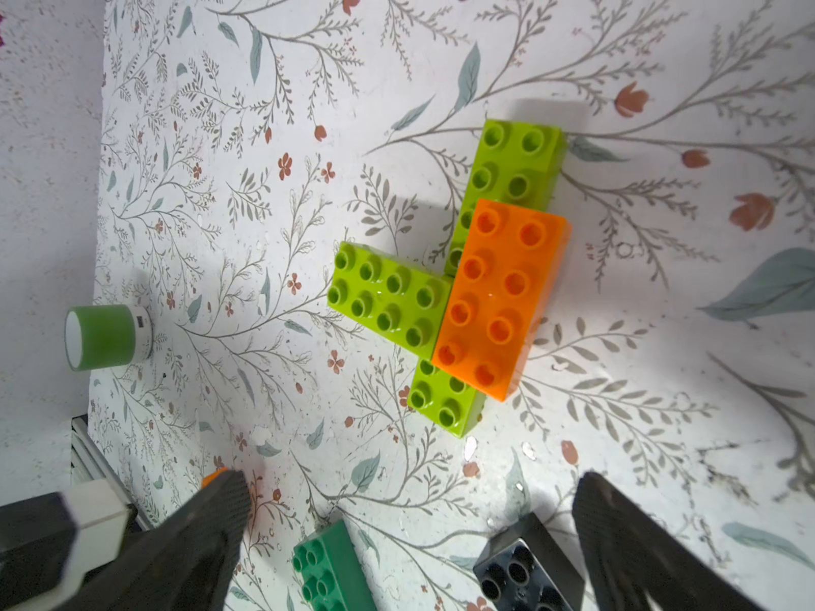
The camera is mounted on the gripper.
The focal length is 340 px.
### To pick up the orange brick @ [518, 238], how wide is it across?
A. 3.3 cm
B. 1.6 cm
A. 3.3 cm

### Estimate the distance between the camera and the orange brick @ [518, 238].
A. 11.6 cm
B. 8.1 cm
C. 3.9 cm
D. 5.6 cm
A. 11.6 cm

